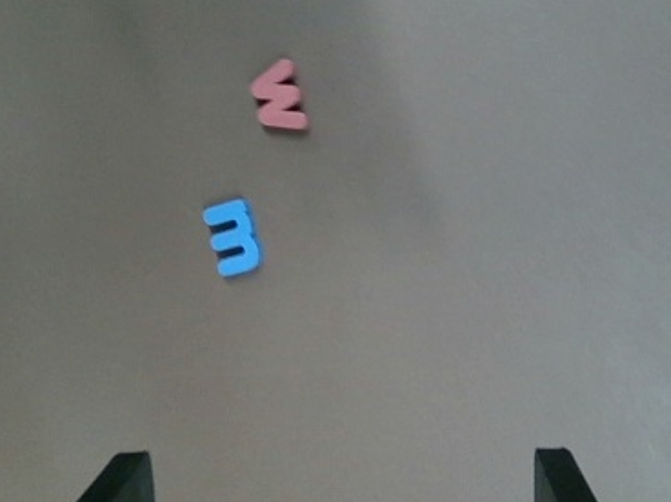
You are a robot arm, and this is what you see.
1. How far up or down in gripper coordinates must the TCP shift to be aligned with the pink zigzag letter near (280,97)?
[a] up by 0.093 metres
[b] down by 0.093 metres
a
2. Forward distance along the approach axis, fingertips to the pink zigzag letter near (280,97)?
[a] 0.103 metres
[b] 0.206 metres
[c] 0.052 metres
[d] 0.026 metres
b
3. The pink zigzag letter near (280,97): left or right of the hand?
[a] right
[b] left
b
